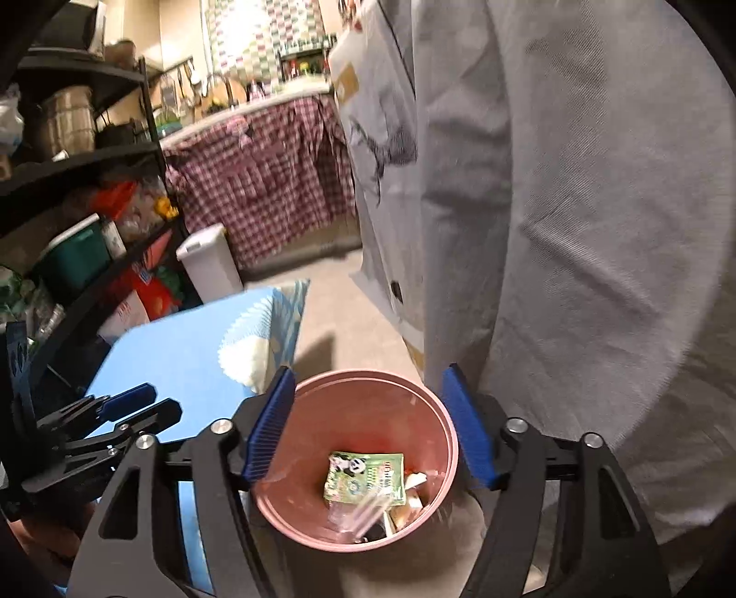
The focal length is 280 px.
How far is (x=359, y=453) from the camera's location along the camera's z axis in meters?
0.462

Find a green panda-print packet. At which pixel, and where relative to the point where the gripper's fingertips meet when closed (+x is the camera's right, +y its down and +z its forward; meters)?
[366,476], offset (-0.003, 0.245, 0.264)

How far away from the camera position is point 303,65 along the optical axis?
117.7 centimetres

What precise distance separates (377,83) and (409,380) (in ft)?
1.388

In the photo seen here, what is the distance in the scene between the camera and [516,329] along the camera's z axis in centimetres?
23.9

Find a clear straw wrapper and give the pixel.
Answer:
(364, 508)

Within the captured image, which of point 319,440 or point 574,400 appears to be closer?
point 574,400

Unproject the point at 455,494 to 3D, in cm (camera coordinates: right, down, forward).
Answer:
(17.0, 37.4, 43.6)

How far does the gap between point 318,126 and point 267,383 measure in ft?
3.380

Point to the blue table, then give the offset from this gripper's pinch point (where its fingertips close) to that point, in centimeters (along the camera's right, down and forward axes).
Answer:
(184, 350), offset (-34.0, 5.3, 31.0)

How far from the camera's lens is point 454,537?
1.193 feet

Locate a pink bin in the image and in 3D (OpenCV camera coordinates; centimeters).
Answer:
(368, 391), at (0.1, 13.1, 39.9)

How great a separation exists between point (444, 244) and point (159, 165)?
131.3cm

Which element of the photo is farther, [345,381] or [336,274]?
[336,274]

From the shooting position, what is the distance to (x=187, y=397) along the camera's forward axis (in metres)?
0.341

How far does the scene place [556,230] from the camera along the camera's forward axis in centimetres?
15.5

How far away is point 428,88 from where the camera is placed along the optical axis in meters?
0.209

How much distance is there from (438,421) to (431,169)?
28.4 centimetres

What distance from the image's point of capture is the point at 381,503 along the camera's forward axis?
0.367 metres

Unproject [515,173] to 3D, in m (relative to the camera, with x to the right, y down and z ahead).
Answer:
(0.117, -0.101, 0.185)

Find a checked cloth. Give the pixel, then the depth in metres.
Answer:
[267,184], 1.102 metres

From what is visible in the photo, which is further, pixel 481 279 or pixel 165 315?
pixel 165 315
